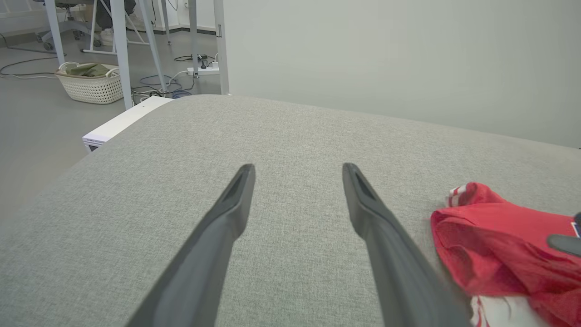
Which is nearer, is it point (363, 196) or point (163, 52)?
point (363, 196)

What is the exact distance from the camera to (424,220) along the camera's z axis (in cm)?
23.7

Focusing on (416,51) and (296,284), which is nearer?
(296,284)

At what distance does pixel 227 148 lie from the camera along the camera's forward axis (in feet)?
1.040

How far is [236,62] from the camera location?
71.0 centimetres

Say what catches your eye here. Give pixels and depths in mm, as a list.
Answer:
- woven basket (90, 84): 1043 mm
- garment (499, 245): 167 mm

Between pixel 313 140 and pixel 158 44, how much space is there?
2.593 metres

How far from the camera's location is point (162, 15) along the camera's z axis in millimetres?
2258

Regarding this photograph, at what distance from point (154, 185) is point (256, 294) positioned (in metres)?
0.172

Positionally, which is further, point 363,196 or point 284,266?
point 284,266

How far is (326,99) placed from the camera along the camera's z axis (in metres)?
0.713

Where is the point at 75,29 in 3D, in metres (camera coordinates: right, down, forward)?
(-1.631, -0.973, 1.586)

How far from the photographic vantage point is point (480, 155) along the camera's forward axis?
1.162 feet

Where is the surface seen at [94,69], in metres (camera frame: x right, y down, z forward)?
(-1.030, -0.462, 1.123)

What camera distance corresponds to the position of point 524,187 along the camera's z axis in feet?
0.961

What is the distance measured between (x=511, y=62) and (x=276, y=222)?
737mm

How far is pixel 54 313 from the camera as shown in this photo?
156mm

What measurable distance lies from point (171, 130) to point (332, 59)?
48.9 cm
